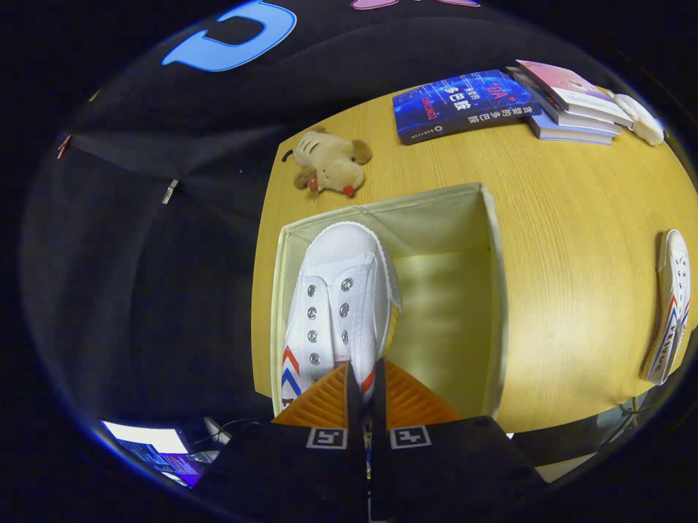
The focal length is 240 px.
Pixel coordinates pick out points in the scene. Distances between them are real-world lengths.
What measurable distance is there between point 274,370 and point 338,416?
0.15 meters

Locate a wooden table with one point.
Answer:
(573,218)

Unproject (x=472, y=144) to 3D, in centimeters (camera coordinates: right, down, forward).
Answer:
(19.7, -22.7, 31.1)

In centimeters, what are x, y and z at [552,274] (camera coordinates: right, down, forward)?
(24.8, 1.6, 21.4)

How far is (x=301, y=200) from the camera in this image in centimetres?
52.3

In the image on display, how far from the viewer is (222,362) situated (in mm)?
708

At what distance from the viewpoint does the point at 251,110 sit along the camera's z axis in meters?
0.55

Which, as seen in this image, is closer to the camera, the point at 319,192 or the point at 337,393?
the point at 337,393

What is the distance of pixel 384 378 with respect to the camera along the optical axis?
111 mm

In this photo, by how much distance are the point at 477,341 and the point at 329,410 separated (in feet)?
0.78

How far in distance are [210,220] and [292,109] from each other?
0.54 m

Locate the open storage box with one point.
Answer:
[494,290]

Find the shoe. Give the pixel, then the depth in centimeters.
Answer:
[340,305], 14.9 centimeters

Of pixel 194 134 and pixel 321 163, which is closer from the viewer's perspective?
pixel 321 163

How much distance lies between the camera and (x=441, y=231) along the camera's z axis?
0.22 meters

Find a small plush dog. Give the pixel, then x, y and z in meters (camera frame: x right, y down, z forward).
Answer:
(331, 161), at (-0.035, -0.207, 0.396)

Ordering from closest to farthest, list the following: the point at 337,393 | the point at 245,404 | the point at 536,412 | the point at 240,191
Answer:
the point at 337,393 → the point at 536,412 → the point at 245,404 → the point at 240,191

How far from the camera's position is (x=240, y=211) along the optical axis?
2.888 ft

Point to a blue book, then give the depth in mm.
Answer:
(460, 105), 282 mm

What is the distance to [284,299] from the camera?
0.23 m

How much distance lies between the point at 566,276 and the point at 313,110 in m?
0.77

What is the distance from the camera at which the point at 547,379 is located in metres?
0.18
